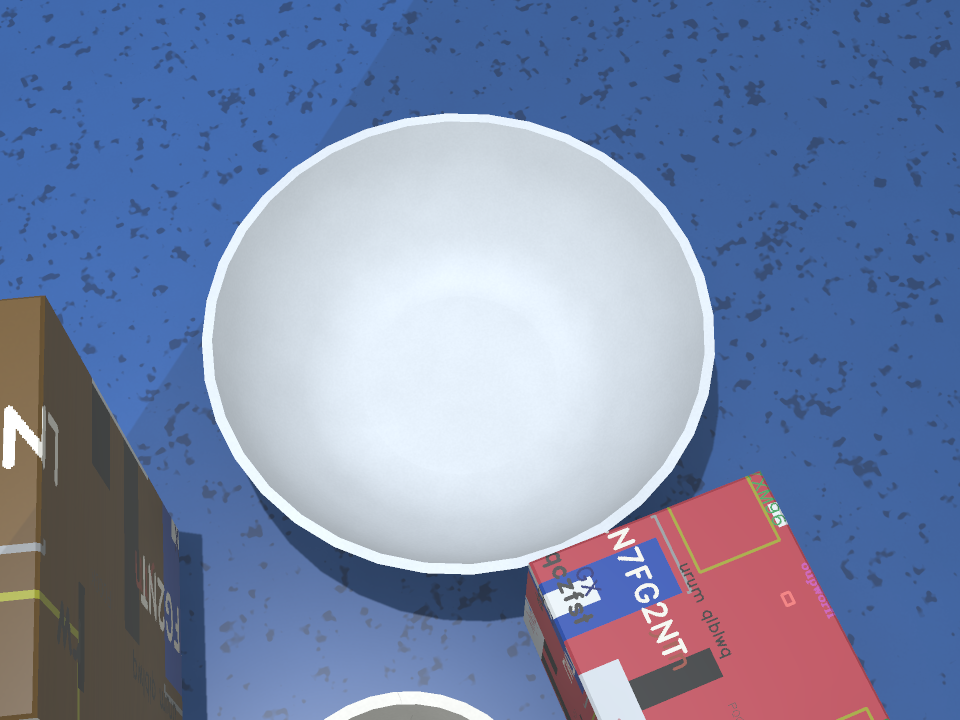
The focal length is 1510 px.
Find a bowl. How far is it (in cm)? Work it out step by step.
Position in the image: (458, 343)
Endpoints: (226, 441), (689, 243)
Apparent size = sqrt((689 - 226)^2 + (441 - 243)^2) = 504 px
True size ≈ 15.0 cm
Depth = focal length * true size / apparent size = 1510 * 15.0 / 504 = 44.9 cm
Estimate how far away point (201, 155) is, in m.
0.522
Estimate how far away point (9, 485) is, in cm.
30.3
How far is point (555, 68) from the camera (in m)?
0.538
